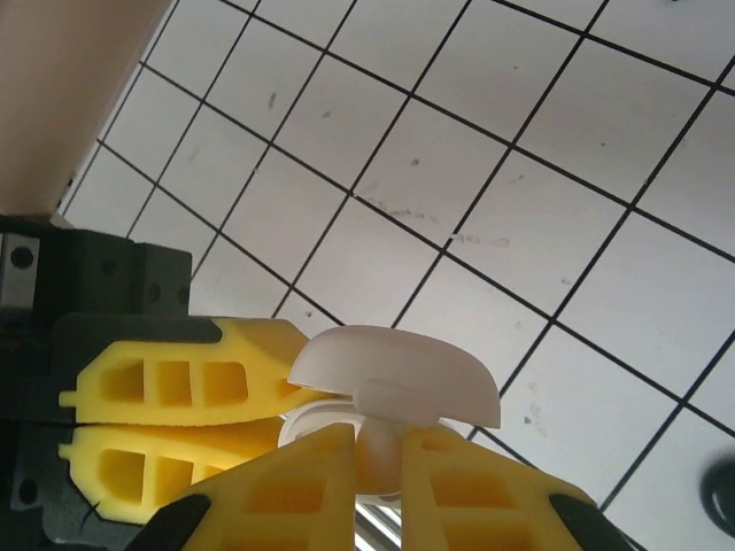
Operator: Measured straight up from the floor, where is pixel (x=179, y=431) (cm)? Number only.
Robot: 28.1
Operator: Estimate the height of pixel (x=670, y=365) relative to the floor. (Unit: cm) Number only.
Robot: 0.0
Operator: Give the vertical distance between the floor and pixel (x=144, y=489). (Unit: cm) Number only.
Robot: 28.5
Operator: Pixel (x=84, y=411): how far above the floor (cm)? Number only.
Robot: 29.1
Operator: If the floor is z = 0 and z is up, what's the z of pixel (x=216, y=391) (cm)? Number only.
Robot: 27.7
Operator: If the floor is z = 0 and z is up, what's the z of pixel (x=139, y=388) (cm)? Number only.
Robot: 28.4
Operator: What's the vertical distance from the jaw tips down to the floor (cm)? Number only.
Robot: 27.8
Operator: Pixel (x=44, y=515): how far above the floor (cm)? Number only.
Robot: 29.2
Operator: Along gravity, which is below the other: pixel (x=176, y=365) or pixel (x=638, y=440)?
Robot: pixel (x=638, y=440)
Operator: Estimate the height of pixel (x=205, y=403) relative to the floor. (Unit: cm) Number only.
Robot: 28.0
